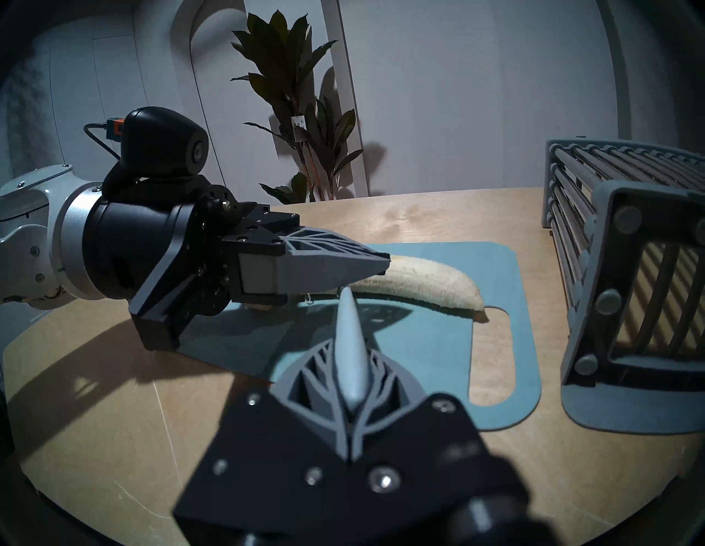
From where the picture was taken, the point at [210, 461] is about 53 millimetres away.
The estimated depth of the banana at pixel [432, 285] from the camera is 165 millimetres.
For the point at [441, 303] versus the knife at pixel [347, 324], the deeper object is the point at [441, 303].
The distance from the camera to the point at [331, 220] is 427 millimetres.
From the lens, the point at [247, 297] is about 151 millimetres away.
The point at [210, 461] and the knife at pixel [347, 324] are 66 millimetres apart.
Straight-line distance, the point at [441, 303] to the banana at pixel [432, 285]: 13 millimetres.
